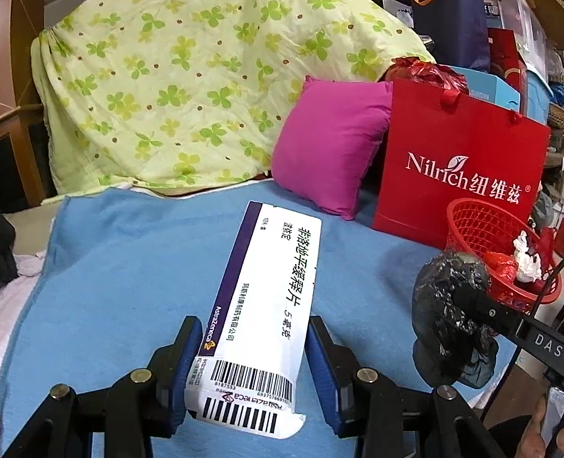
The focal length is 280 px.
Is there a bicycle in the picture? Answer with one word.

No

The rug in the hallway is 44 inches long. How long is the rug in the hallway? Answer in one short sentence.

The hallway rug is 44 inches long.

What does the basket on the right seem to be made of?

Red plastic

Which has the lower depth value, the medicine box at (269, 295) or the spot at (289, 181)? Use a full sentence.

In the depth comparison of the medicine box at (269, 295) and the spot at (289, 181), the closer one is the medicine box at (269, 295).

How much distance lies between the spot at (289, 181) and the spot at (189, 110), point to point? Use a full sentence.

The direct distance between the spot at (289, 181) and the spot at (189, 110) works out to 54.1 centimetres.

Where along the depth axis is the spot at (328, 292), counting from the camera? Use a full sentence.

By my estimate, the spot at (328, 292) is 42.4 centimetres from the camera.

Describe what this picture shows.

A black two-fingered gripper holds a white and purple medicine box above a blue cloth, with a pink cushion, a red shopping bag and a basket behind it.

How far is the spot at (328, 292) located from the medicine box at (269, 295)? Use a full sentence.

Going straight from the spot at (328, 292) to the medicine box at (269, 295) covers 32.5 centimetres.

